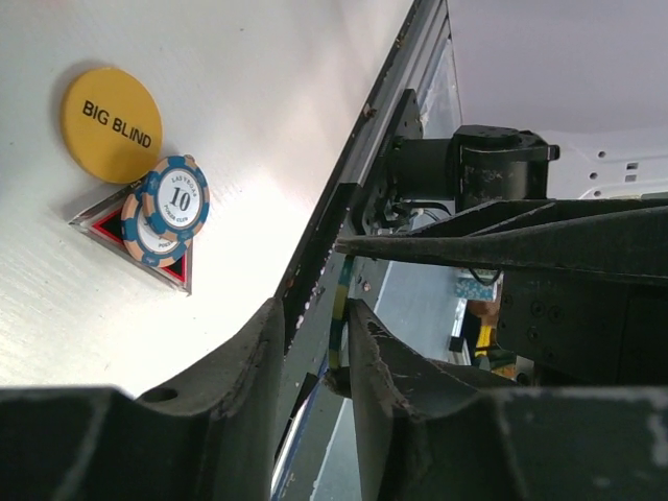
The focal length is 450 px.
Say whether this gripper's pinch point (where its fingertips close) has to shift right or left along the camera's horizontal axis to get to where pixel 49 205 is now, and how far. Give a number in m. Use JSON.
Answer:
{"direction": "left", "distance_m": 0.104}

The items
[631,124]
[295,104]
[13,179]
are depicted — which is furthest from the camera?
[631,124]

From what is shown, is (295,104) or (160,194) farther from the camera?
(295,104)

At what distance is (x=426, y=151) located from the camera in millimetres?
435

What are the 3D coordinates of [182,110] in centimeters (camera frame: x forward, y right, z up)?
(22.4, -7.7, 7.1)

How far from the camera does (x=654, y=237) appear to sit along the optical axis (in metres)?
0.118

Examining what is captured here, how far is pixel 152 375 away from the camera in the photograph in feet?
0.727

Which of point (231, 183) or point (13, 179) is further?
point (231, 183)

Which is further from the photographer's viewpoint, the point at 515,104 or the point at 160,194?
the point at 515,104

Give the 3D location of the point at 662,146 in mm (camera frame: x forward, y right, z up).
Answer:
(381, 274, 87)

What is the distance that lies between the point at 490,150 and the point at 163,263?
298mm

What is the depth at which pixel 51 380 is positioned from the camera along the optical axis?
0.175m

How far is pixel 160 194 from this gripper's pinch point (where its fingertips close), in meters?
0.095

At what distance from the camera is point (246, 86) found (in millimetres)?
268

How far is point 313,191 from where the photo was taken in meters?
0.351

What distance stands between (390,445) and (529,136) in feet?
1.330

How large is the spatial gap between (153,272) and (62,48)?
0.102 m

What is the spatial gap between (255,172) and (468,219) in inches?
6.06

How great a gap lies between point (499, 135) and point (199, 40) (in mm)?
273

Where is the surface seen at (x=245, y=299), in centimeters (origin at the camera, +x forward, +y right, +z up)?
(28.5, -5.7, -3.1)

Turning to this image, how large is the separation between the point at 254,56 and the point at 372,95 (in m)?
0.188

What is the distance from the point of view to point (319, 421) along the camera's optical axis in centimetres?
38.1

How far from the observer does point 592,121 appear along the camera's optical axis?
0.692 metres

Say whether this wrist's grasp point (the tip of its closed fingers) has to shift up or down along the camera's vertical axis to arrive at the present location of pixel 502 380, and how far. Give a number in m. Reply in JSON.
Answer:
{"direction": "down", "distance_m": 0.028}

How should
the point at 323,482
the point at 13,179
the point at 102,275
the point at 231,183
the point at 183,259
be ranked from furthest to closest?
the point at 323,482 → the point at 231,183 → the point at 183,259 → the point at 102,275 → the point at 13,179

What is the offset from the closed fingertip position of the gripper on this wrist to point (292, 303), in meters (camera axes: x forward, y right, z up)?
(0.188, -0.025, -0.021)

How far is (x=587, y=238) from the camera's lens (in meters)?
0.125
